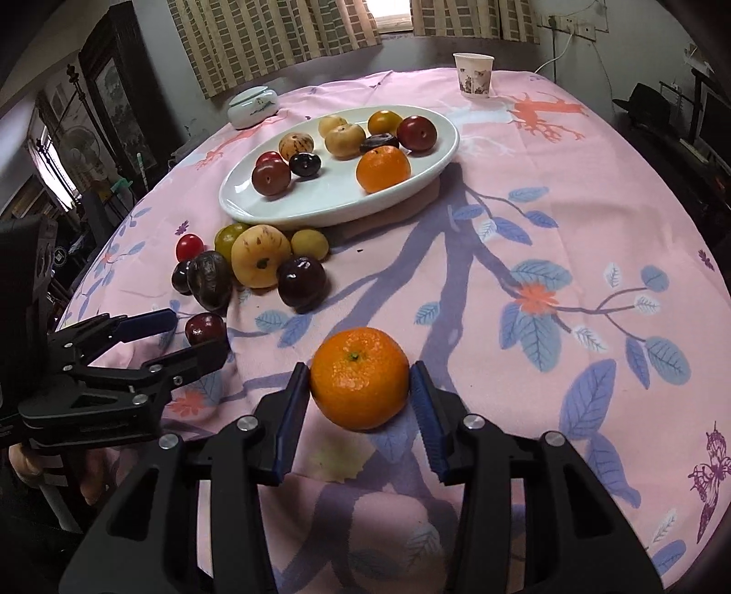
the dark red plum at pixel <204, 328> distance from lens: 6.4 in
viewer distance to the paper cup at pixel <474, 74>: 13.1 in
range the mandarin at pixel <382, 168> to the dark red plum at pixel <204, 328>: 6.8 in
nearest to cam (the white lidded ceramic jar at pixel <254, 105>|the mandarin at pixel <382, 168>): The mandarin
farther of the spot at pixel <149, 429> and the spot at pixel <433, 256>: The spot at pixel <433, 256>
